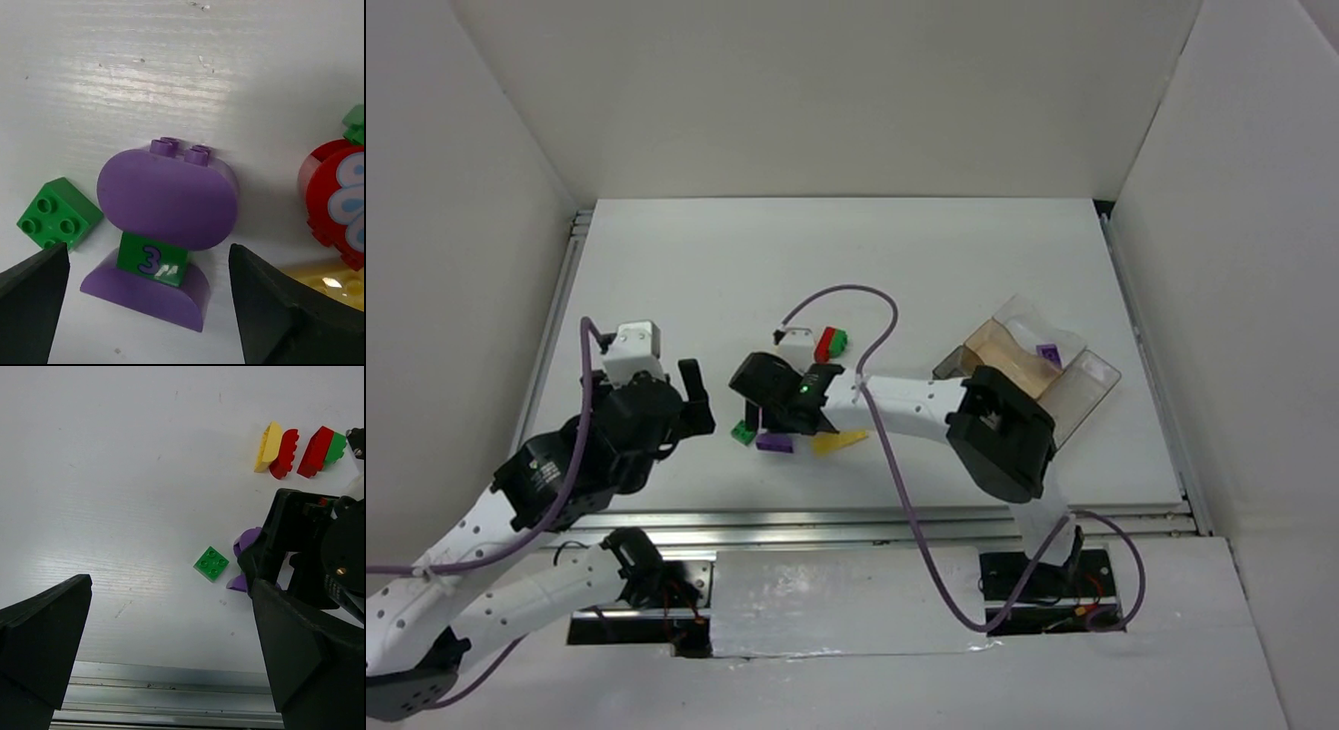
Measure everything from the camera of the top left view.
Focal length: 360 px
Please say whether the small green brick at (58,214) lies to the right of the robot's hand. Yes or no?
Answer:
No.
